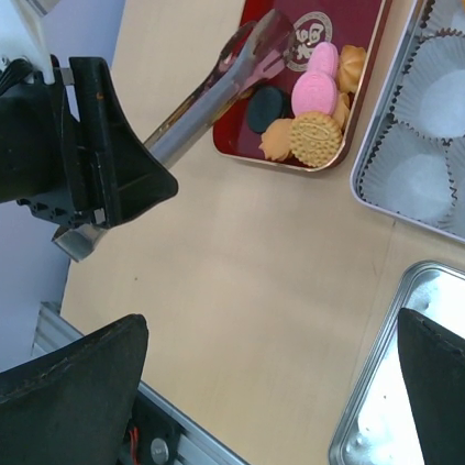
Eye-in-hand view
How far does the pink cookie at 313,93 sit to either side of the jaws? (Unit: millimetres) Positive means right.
+29
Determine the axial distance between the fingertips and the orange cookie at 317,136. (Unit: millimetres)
227
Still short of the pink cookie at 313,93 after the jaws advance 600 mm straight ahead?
no
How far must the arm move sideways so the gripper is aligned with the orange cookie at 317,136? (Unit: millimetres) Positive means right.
+32
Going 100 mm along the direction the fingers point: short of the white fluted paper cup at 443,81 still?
yes
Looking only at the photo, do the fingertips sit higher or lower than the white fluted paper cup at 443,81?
lower
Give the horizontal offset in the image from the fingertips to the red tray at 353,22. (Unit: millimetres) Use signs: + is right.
+65
